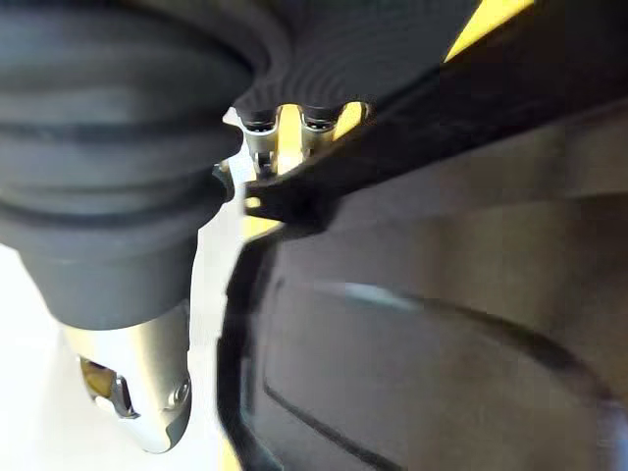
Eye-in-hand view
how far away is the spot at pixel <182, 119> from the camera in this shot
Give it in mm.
69 mm
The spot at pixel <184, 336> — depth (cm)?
15.4 cm
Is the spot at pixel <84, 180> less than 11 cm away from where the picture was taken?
Yep
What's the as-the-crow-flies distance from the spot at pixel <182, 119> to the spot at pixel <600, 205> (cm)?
13.0 cm
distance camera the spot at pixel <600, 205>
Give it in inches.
4.0 in
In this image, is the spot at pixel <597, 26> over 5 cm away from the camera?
Yep
